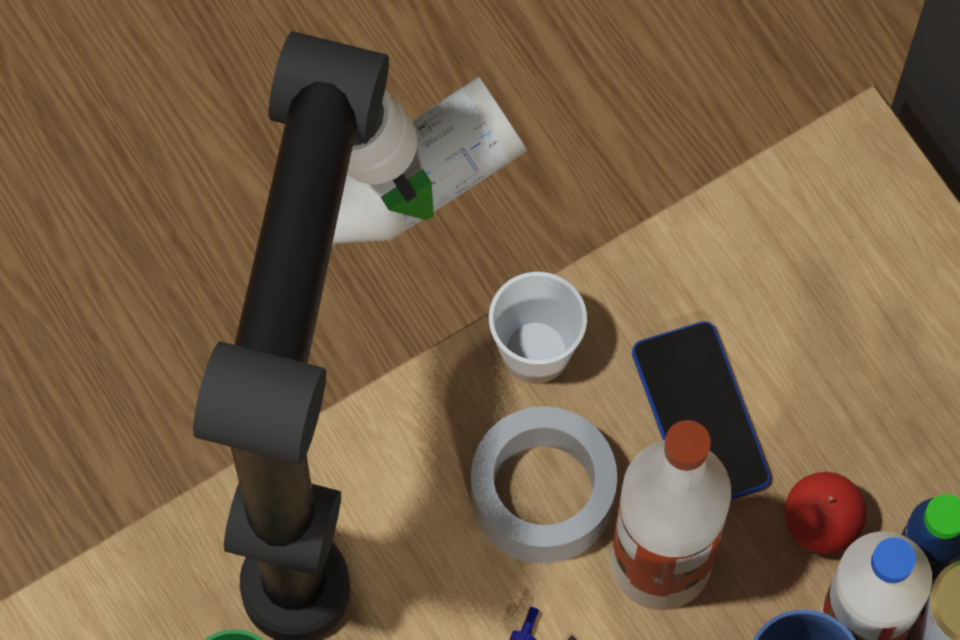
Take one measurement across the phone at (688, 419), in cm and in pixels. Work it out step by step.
Real span ≈ 6.8 cm
Endpoints: (659, 430), (741, 400)
Span in the image = √((741 - 659)² + (430 - 400)²) = 87 px
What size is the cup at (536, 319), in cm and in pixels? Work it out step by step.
Real span ≈ 7.8 cm
Endpoints: (508, 368), (561, 278)
Span in the image = √((561 - 508)² + (368 - 278)²) = 104 px
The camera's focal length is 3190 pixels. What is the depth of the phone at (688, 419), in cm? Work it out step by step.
Distance from the camera = focal length × real span / span in the image = 3190 × 6.8 / 87 = 249.3 cm
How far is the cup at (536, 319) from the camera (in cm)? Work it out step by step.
Distance from the camera = focal length × real span / span in the image = 3190 × 7.8 / 104 = 239.2 cm
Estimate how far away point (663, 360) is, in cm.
245.2
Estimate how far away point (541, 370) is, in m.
2.401
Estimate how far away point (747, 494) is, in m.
2.423
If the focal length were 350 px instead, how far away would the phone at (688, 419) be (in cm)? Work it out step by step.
Distance from the camera = focal length × real span / span in the image = 350 × 6.8 / 87 = 27.4 cm
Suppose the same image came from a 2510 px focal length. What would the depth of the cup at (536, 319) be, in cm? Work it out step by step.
Distance from the camera = focal length × real span / span in the image = 2510 × 7.8 / 104 = 188.2 cm
